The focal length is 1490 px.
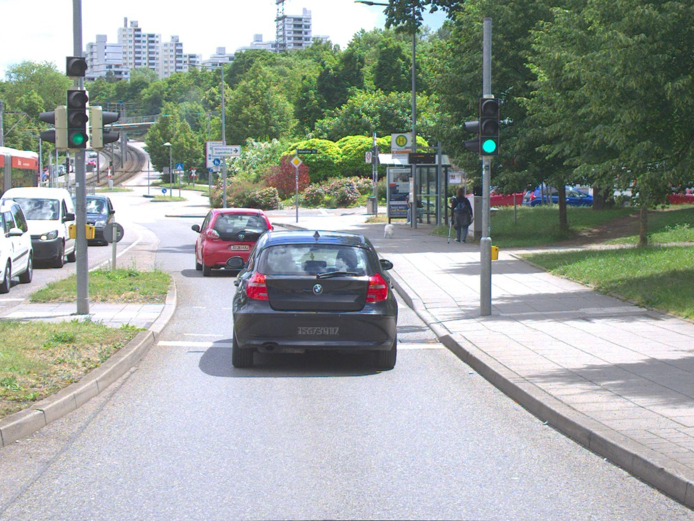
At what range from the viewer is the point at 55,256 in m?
33.3

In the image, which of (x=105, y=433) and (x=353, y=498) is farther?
(x=105, y=433)

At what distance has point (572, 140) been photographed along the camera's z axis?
4001 centimetres

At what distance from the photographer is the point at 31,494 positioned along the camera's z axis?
335 inches

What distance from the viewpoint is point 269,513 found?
26.7 feet

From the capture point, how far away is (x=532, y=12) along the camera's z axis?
40638mm

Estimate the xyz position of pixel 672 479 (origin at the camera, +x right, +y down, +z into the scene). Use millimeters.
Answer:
(1908, 1274, 8708)

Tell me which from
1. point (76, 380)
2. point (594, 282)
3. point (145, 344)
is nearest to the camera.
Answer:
point (76, 380)

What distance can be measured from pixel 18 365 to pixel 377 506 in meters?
6.06

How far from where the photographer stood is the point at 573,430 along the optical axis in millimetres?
10984

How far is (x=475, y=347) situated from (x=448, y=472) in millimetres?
7401

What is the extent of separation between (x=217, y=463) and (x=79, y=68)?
11.7 meters

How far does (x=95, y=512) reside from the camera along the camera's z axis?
26.5ft

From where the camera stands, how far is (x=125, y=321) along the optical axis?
20330 millimetres

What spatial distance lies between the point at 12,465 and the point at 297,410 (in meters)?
3.42

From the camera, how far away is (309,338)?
14.4 m

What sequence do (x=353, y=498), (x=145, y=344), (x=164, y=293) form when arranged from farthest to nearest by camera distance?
(x=164, y=293)
(x=145, y=344)
(x=353, y=498)

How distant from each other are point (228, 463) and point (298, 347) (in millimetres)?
4565

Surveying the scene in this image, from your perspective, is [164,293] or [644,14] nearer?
[644,14]

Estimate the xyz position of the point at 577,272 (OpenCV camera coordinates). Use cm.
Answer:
(445, 23, 2868)

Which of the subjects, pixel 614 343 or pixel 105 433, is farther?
pixel 614 343

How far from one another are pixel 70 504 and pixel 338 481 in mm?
1727

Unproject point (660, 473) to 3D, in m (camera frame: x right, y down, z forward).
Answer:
(1.87, 1.25, 8.84)
